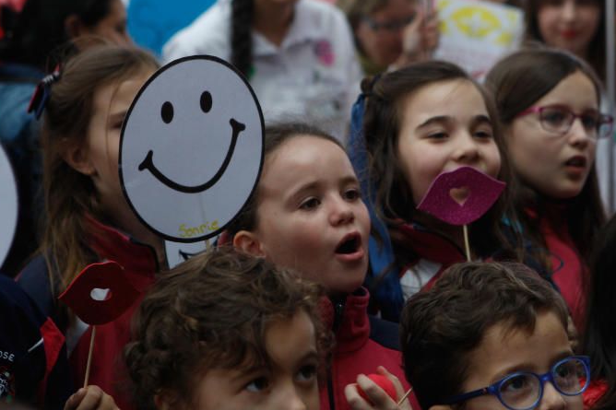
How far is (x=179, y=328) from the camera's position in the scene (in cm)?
237

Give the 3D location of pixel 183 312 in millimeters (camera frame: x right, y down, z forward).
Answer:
(-232, 202, 2372)

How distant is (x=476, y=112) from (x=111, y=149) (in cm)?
97

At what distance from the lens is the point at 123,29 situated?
14.3 ft

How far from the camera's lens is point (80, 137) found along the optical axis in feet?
10.4

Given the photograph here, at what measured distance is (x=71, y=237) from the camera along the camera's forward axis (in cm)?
305

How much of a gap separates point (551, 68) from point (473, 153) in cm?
69

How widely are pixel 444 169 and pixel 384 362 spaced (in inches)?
25.7

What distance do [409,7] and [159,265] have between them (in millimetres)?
2906

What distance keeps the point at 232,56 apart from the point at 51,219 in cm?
177

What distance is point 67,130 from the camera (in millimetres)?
3193

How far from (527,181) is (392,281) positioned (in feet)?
2.60

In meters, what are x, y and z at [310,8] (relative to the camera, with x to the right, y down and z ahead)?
(0.01, -0.79, 5.11)

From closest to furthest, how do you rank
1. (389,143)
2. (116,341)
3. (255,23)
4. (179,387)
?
(179,387) < (116,341) < (389,143) < (255,23)

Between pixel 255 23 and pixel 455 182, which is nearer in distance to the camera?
pixel 455 182

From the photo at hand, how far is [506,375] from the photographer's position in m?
2.44

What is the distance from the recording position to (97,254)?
3.02 metres

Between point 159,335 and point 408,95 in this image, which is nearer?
point 159,335

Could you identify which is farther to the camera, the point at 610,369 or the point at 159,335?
the point at 610,369

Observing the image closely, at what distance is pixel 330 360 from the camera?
276 cm

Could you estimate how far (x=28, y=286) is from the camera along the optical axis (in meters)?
2.99

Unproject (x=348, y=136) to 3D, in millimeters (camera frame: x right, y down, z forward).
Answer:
(116, -197, 3641)

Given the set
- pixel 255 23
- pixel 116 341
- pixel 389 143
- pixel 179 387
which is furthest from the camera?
pixel 255 23
